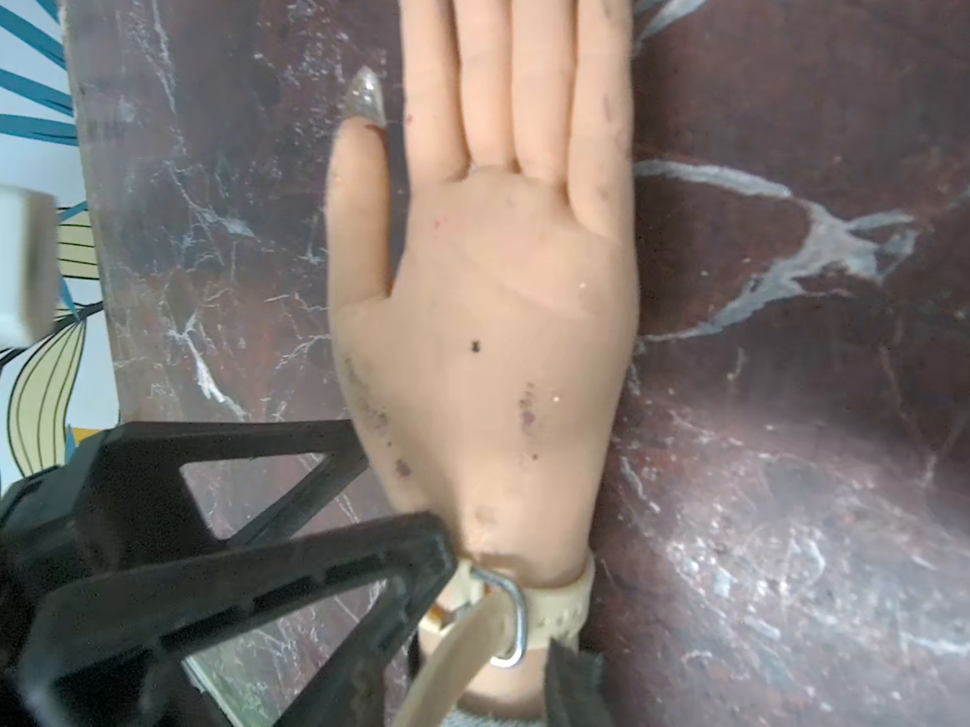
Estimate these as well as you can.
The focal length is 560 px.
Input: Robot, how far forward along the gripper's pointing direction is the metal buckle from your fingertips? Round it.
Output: 0.04 meters
